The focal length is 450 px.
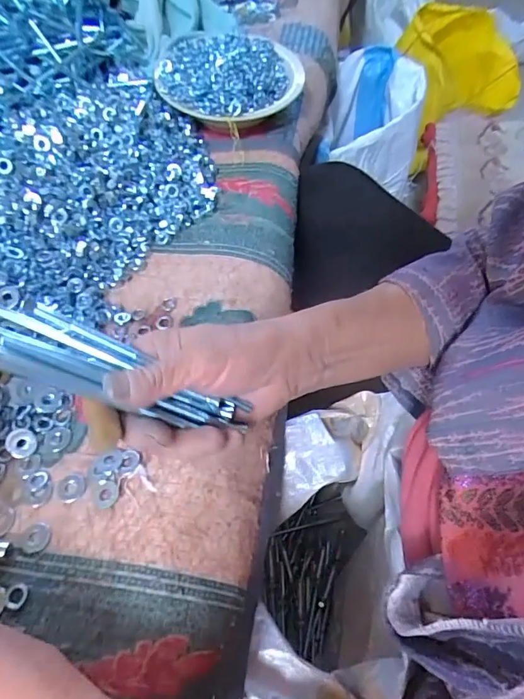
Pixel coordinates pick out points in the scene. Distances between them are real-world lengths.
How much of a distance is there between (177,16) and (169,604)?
0.619 m

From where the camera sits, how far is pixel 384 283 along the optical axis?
13.61 inches

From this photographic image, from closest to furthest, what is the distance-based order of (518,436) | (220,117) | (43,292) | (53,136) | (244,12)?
(518,436) → (43,292) → (53,136) → (220,117) → (244,12)

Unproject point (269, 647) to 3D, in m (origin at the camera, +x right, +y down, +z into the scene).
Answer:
(0.006, 0.245, 0.372)

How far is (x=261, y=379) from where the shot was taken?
271 millimetres

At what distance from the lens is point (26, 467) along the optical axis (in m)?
0.317

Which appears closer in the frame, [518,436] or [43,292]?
[518,436]

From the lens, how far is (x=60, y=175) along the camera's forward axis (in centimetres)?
41.1

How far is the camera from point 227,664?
295mm

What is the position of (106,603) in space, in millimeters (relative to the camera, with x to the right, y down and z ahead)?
(-93, 153, 271)

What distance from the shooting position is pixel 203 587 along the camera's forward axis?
29.2 centimetres

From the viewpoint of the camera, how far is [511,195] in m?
0.321

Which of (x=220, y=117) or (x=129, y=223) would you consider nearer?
(x=129, y=223)

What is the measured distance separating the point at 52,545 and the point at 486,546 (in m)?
0.276

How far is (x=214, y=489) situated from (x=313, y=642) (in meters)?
0.454

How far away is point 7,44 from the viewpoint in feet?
1.565

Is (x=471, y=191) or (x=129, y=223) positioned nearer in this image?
(x=129, y=223)

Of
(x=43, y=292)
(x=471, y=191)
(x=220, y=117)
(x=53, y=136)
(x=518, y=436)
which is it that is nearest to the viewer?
(x=518, y=436)

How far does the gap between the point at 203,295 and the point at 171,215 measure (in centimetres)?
9.8

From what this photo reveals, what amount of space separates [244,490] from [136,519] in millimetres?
81

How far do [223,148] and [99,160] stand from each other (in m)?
0.155

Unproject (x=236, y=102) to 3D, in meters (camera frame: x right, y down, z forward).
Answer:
(-0.027, -0.264, 0.483)

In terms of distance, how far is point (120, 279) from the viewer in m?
0.408
